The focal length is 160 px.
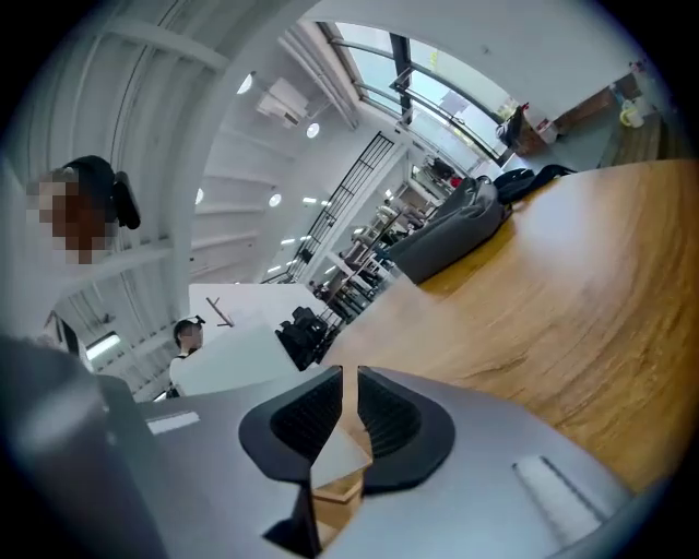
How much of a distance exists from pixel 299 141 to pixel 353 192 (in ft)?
8.581

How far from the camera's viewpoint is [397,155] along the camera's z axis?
15.327 feet

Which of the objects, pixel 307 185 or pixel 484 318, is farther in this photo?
pixel 307 185

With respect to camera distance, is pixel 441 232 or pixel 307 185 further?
pixel 307 185

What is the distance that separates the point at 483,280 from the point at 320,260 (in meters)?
6.433

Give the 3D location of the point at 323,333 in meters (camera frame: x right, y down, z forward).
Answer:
(-0.518, 0.987, 3.290)

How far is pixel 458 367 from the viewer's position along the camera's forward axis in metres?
0.148

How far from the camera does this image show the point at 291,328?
3128mm

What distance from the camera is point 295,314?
11.171 ft

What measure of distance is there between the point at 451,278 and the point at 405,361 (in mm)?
189

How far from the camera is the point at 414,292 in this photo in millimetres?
442

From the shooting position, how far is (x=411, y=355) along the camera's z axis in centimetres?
24.2

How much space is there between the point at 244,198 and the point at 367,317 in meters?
5.861

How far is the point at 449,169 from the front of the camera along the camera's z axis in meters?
3.387

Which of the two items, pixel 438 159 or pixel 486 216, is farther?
pixel 438 159

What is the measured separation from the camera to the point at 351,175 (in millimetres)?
5441

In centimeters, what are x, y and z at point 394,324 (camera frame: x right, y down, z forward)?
(11.3, 9.8, 39.6)

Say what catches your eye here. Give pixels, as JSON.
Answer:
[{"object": "card", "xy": [329, 458]}]
